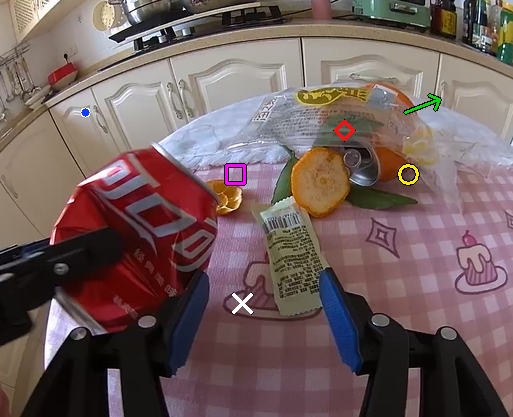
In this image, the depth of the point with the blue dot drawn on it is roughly 83.7 centimeters.
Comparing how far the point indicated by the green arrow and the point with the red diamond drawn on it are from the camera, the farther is the point indicated by the green arrow.
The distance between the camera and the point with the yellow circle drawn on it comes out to 18.4 centimeters.
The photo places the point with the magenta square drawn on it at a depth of 21.8 centimeters.
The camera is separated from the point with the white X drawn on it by 13.4 centimeters.
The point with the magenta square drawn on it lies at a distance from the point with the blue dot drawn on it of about 104.9 centimeters.
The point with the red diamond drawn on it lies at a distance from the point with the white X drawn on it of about 12.8 centimeters.
